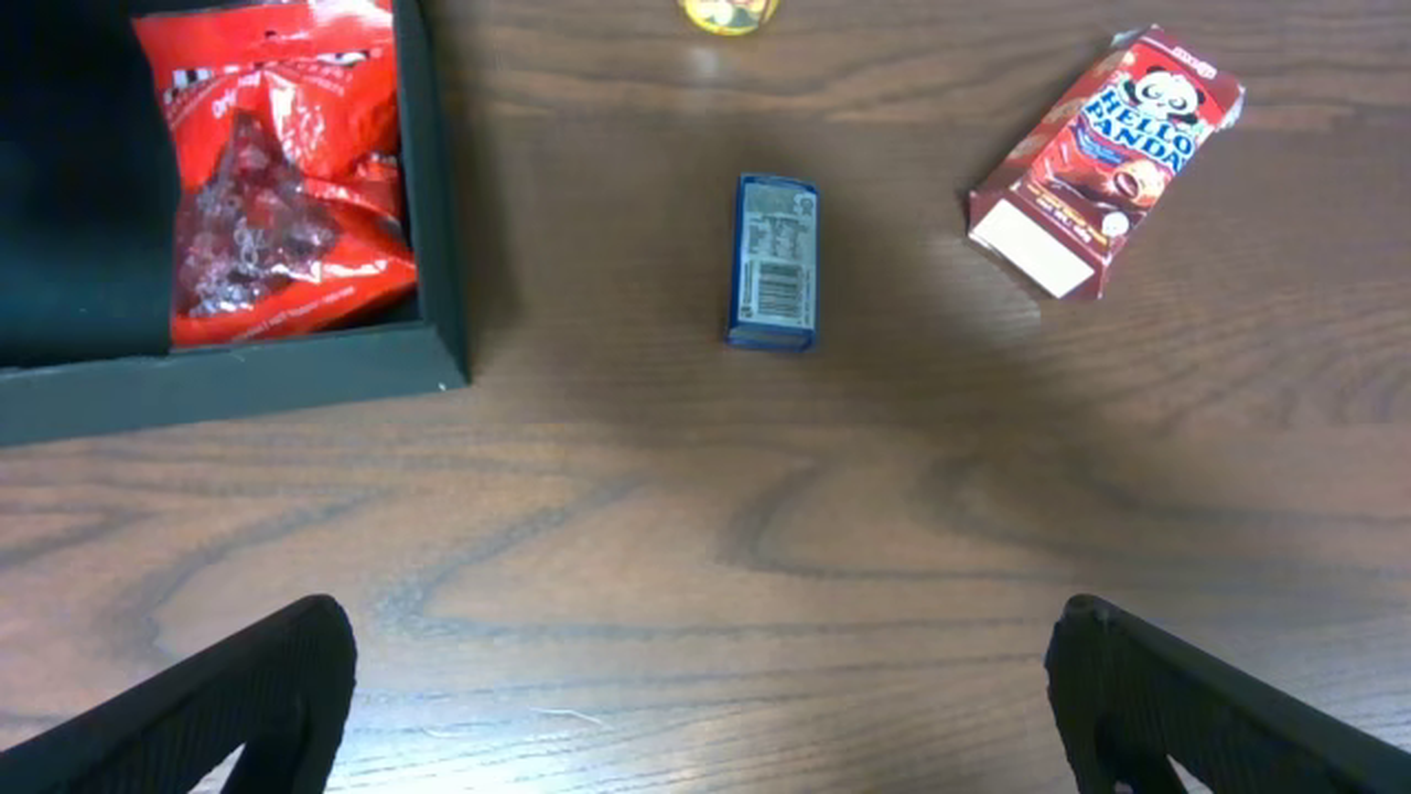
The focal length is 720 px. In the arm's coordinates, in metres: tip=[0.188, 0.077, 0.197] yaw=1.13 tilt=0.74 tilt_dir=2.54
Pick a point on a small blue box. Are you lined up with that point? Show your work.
Small blue box: at (777, 201)
Going straight down, the gripper lands at: (625, 627)
Gap right in the image ≈ 0.061 m
Gap up in the image ≈ 0.187 m
Image right, in the arm's axes = (cos(yaw), sin(yaw)) = (cos(1.13), sin(1.13)) = (0.427, 0.904)
Image up, in the arm's axes = (-sin(yaw), cos(yaw)) = (-0.904, 0.427)
Move = gap right · image right + gap up · image up = 0.061 · (0.427, 0.904) + 0.187 · (-0.904, 0.427) = (-0.143, 0.135) m
Target = tip + move = (0.188, 0.077) + (-0.143, 0.135) = (0.045, 0.212) m
Length of the move = √((-0.143)² + 0.135²) = 0.197 m
Lined up (within 0.02 m)? 0.197 ≥ 0.02, so no
